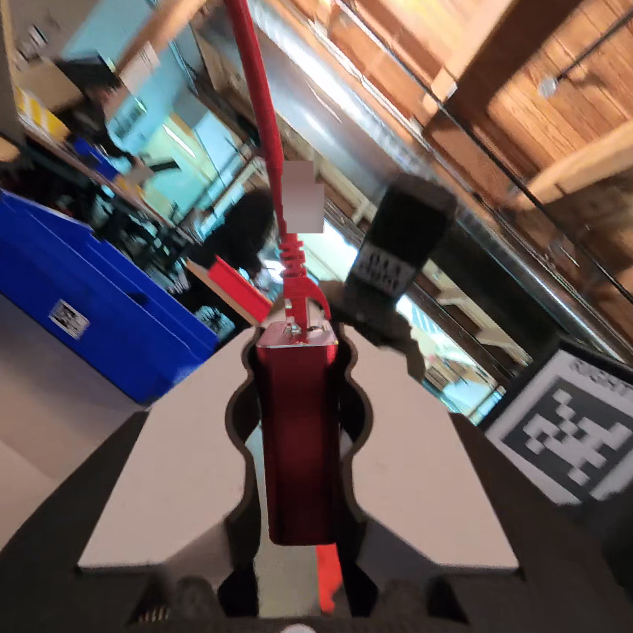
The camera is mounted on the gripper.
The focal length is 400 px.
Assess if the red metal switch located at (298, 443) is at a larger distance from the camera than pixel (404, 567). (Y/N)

Y

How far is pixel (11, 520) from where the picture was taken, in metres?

0.236

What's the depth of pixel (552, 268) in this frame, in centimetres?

446.0

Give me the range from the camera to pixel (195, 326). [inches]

27.4

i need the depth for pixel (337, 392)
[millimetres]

119

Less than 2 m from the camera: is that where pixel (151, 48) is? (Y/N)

N

